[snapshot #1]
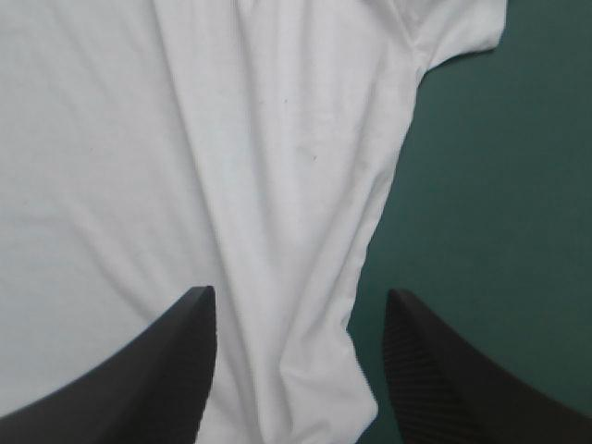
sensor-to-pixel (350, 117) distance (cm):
35.7
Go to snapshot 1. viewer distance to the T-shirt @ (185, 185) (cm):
35.7
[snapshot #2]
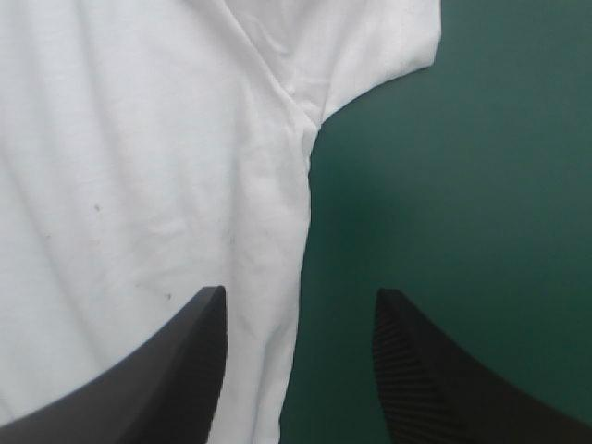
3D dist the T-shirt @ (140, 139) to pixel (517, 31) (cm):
17.2
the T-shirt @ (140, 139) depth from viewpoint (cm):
21.0
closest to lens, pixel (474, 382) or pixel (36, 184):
pixel (474, 382)
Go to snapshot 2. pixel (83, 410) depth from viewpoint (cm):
6.6
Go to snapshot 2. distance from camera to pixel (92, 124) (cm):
21.0
